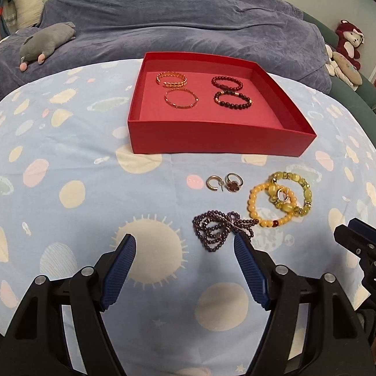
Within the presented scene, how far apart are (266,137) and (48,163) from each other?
27.9 centimetres

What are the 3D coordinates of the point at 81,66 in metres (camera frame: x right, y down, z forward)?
(-0.508, -0.588, 0.591)

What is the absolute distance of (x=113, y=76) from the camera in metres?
0.301

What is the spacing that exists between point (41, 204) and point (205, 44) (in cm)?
89.7

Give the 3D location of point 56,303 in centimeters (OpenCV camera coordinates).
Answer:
(-6.4, 5.7, 5.5)

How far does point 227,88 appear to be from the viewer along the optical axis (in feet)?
0.981

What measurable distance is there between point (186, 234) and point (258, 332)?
0.126 m

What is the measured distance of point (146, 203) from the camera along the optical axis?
174 mm

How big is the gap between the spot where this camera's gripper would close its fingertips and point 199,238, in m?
0.037

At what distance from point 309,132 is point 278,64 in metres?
0.859

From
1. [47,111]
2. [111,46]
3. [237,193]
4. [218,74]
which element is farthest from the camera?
[111,46]

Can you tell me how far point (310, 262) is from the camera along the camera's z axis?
0.158 meters

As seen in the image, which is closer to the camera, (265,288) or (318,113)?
(265,288)

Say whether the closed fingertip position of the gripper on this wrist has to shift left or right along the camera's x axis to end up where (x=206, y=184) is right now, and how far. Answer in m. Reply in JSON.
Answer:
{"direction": "right", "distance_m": 0.023}

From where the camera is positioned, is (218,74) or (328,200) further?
(218,74)

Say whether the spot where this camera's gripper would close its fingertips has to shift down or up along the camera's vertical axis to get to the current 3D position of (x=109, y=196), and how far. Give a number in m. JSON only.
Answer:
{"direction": "up", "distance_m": 0.026}

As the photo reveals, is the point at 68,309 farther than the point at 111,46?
No

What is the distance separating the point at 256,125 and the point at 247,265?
14.7 centimetres

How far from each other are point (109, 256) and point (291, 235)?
184 millimetres

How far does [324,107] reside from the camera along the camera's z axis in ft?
1.218

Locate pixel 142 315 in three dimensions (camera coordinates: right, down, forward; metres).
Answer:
(-0.038, 0.110, 0.122)

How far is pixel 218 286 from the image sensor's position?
5.59 inches

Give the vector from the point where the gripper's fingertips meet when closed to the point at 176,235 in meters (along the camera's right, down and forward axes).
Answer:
(-0.007, 0.010, 0.032)

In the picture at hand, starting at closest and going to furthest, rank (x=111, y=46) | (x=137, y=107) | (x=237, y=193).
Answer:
(x=237, y=193) → (x=137, y=107) → (x=111, y=46)

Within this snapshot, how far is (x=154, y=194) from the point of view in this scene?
0.180m

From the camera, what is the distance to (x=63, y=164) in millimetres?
183

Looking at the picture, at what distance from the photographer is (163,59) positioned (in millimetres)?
293
